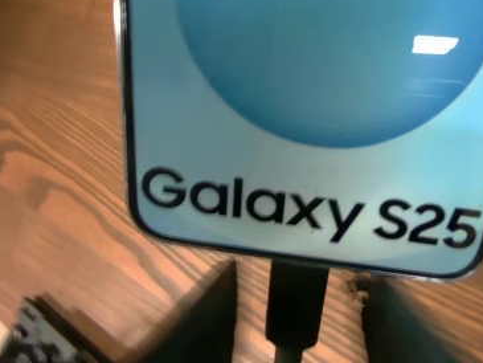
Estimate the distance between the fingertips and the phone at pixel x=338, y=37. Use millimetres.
56 mm, roughly.

